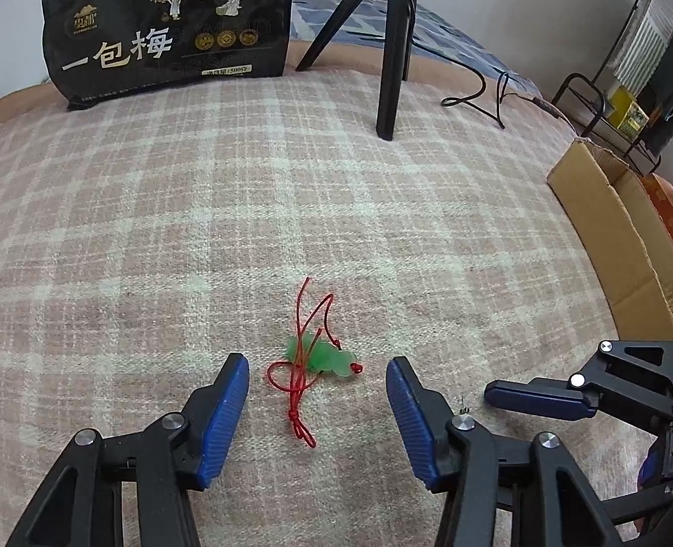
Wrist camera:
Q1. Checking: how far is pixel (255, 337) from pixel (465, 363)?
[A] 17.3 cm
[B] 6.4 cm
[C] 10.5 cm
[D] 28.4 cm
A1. [C]

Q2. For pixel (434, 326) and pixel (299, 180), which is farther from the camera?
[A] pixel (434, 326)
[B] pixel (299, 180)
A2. [B]

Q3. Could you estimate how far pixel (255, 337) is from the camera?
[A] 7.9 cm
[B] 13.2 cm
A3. [B]

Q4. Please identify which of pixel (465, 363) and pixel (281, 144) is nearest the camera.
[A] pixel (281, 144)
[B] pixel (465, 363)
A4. [B]

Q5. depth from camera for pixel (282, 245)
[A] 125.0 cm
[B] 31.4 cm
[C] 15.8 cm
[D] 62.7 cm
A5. [C]

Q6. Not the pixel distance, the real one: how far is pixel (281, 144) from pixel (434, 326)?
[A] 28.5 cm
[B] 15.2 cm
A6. [B]

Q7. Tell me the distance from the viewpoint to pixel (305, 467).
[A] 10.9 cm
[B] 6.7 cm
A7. [A]

